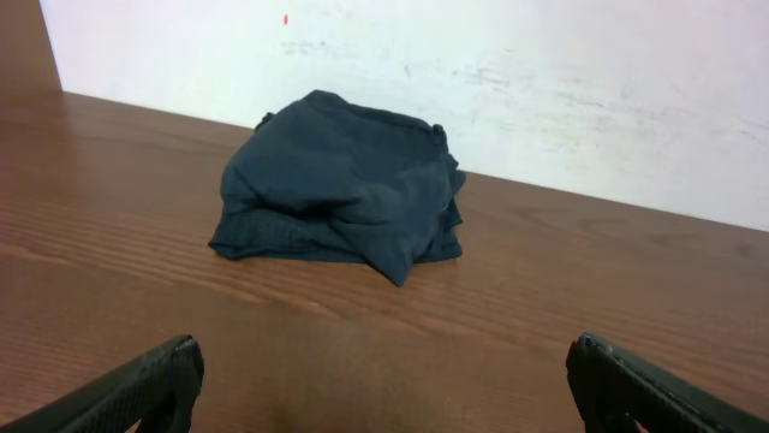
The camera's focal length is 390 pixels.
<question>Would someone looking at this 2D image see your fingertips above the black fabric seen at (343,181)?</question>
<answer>No</answer>
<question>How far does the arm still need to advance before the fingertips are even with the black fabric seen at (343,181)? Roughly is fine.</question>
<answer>Approximately 254 millimeters</answer>
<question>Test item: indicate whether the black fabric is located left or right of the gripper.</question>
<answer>Left</answer>
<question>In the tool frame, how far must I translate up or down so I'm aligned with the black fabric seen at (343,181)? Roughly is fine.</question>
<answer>52 millimeters down</answer>
